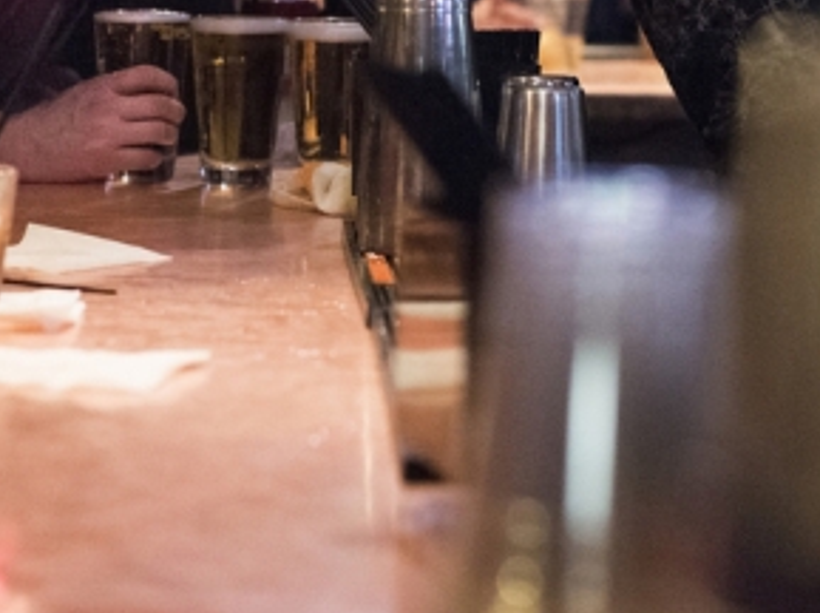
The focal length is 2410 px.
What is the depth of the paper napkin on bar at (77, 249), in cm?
188.9
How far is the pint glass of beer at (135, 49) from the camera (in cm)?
254.3
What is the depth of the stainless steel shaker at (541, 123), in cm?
175.8
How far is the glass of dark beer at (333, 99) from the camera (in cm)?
231.2
